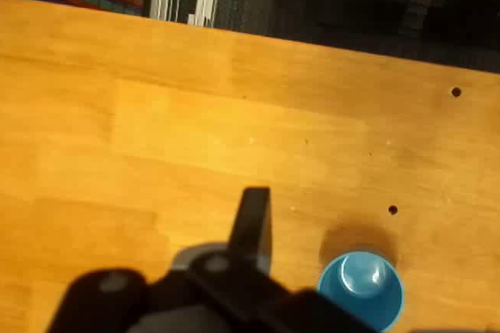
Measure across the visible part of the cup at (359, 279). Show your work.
Physical size: about 8.1 cm
Opposite edges: (331, 261), (402, 308)
Size in pixels = sqrt((402 - 331)^2 + (308 - 261)^2) = 85 px
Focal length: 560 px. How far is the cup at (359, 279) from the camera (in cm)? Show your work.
Depth = focal length * physical size / size in pixels = 560 * 8.1 / 85 = 53.4 cm
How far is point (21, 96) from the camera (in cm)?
61.4
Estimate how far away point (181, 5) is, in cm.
132.8
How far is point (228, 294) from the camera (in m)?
0.103
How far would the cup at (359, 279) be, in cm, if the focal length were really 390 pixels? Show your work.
Depth = focal length * physical size / size in pixels = 390 * 8.1 / 85 = 37.2 cm
